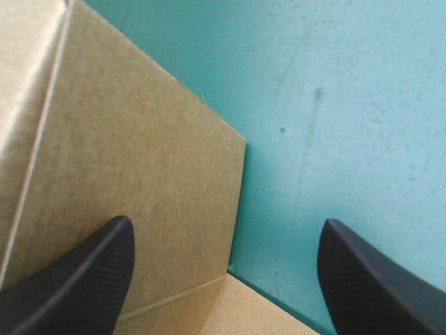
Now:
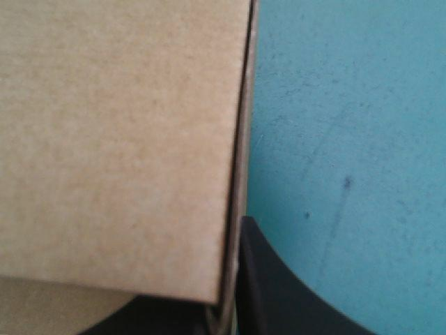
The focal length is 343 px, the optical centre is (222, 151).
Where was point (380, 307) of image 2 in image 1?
[365, 209]
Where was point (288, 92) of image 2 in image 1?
[255, 24]
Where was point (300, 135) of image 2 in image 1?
[269, 60]
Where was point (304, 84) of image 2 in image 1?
[269, 14]
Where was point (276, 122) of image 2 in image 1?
[247, 52]
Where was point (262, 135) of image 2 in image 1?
[235, 66]
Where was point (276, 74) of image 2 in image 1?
[243, 11]
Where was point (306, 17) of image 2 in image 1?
out of view
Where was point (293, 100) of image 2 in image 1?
[260, 30]
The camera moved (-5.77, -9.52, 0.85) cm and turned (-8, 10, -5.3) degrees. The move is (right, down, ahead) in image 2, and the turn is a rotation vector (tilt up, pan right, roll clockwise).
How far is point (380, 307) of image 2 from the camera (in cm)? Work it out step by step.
In image 1: (365, 209)
Lens distortion: small
Without the rotation = (365, 209) rotated by (8, -10, 5.3) degrees = (294, 168)
Disparity in y = 168 - 307 = -139 px
Pixels from centre = 168 - 151 = 17 px
Depth = (focal length * move down - pixels from centre * move ahead) / disparity = (343 * (-9.52) - 17 * 0.85) / (-139) = (-3265.36 - 14.45) / (-139) = -3279.81 / (-139) = 23.6 cm
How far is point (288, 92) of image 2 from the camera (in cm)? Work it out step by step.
In image 1: (255, 24)
Lens distortion: small
Without the rotation = (255, 24) rotated by (8, -10, 5.3) degrees = (210, -32)
Disparity in y = -32 - 92 = -124 px
Pixels from centre = -32 - 151 = -183 px
Depth = (focal length * move down - pixels from centre * move ahead) / disparity = (343 * (-9.52) - (-183) * 0.85) / (-124) = (-3265.36 - (-155.55)) / (-124) = -3109.81 / (-124) = 25.1 cm
